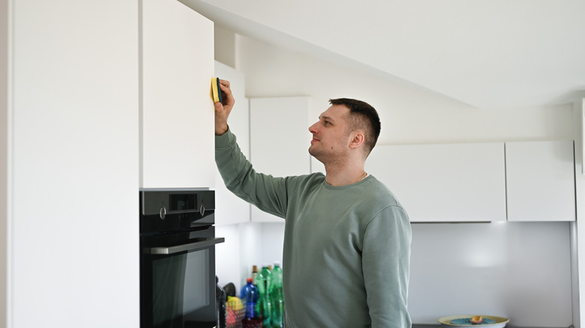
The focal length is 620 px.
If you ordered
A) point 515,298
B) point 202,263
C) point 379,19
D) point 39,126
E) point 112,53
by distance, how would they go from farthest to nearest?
point 515,298
point 379,19
point 202,263
point 112,53
point 39,126

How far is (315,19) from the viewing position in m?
2.73

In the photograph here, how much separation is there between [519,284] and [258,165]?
152 centimetres

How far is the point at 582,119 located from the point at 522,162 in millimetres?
333

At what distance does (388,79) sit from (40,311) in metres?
2.28

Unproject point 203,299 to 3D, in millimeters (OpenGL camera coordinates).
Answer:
(-251, -384, -1741)

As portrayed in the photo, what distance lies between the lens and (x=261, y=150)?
323cm

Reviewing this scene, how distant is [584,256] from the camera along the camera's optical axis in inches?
117

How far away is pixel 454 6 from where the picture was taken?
2.61m

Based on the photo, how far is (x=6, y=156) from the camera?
111 centimetres

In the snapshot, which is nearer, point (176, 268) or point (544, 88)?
point (176, 268)

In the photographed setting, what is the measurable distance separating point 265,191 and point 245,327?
1.36m

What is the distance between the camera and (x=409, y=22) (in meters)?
2.72

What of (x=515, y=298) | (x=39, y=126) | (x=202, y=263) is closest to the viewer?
(x=39, y=126)

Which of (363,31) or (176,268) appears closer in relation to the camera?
(176,268)

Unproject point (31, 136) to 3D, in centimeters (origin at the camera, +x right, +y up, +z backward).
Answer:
(-49, 5, -115)

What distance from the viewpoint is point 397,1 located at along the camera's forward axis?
2.63 meters

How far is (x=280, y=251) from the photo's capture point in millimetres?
3566

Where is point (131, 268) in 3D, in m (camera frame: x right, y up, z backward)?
(-0.37, -0.24, -1.42)

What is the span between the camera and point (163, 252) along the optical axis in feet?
4.85

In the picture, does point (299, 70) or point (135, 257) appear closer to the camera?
point (135, 257)

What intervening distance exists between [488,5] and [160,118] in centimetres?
166

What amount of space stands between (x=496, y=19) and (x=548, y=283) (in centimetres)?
145
